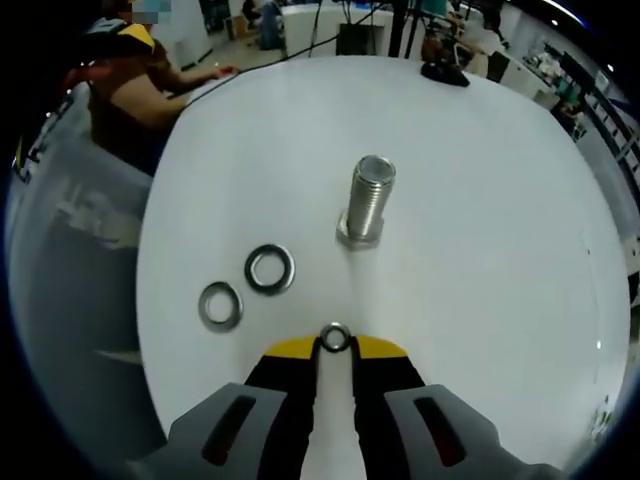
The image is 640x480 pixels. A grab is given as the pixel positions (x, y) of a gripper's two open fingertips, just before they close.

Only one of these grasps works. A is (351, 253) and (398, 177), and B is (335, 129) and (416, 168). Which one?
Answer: A

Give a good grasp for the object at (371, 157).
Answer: [[319, 179], [416, 236]]

